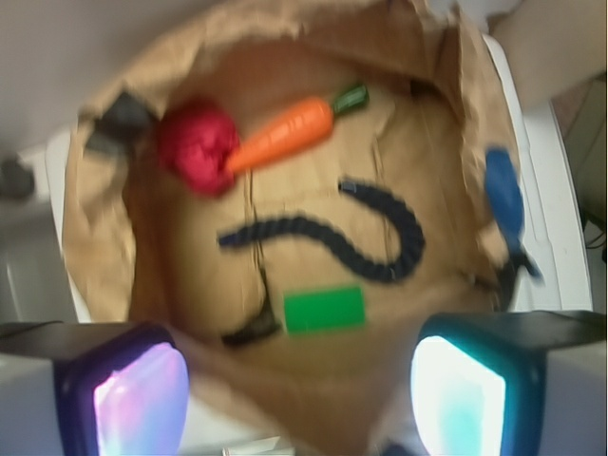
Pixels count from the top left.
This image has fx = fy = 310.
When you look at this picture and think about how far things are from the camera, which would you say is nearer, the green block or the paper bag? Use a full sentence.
Of the green block and the paper bag, the lower depth value goes to the paper bag.
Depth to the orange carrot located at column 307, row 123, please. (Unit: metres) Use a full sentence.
Measured from the camera, the orange carrot located at column 307, row 123 is 0.239 meters away.
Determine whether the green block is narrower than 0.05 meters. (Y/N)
Y
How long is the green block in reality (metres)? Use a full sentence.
The longest visible dimension of the green block is 0.062 meters.
